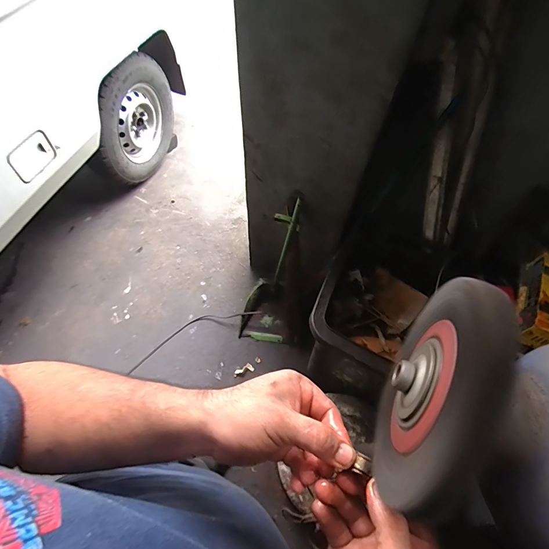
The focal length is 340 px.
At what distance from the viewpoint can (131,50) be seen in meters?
1.647

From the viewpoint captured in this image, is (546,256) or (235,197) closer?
(546,256)

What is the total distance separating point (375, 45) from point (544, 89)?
393mm

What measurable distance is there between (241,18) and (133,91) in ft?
5.014

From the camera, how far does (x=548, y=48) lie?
67.9cm

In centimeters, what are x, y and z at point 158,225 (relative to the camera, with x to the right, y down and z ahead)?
(-70.5, -29.8, 206.5)

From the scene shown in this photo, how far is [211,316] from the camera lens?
5.348 feet

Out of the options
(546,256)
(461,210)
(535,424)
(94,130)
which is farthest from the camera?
(94,130)

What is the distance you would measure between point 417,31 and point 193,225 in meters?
1.640

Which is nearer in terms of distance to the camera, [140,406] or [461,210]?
[140,406]

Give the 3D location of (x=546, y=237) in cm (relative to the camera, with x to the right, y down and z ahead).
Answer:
(60.8, -8.4, 75.8)

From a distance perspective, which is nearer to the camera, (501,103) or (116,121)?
(501,103)

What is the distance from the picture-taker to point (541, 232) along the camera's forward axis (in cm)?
76.1

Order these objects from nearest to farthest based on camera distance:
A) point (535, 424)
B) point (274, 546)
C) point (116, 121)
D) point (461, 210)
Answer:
point (535, 424)
point (274, 546)
point (461, 210)
point (116, 121)

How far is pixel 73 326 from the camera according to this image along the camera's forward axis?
1.685 meters

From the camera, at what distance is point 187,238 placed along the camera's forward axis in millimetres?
1993

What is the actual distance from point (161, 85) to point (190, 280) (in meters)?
1.327

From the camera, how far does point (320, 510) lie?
24.5cm

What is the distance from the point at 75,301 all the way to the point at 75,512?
5.899 ft

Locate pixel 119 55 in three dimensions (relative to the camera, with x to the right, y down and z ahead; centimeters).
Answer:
(-72.1, -101.7, 157.6)

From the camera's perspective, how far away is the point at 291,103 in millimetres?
874

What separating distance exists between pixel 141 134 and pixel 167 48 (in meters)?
0.544

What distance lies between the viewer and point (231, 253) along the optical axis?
188.4 cm
